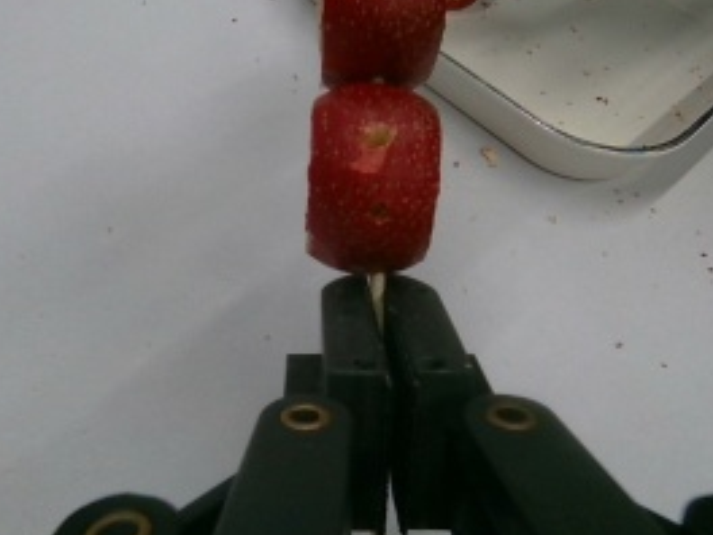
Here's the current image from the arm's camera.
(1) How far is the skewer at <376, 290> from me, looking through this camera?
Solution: 9.1 centimeters.
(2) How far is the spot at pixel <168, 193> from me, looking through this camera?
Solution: 15.6 centimeters.
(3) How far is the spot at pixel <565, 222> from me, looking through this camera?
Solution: 16.8 centimeters.
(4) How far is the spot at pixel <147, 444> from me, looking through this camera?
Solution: 11.9 centimeters.
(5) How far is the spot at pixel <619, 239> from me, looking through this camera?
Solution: 16.7 centimeters.
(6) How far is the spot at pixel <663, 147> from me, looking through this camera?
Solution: 16.0 centimeters.
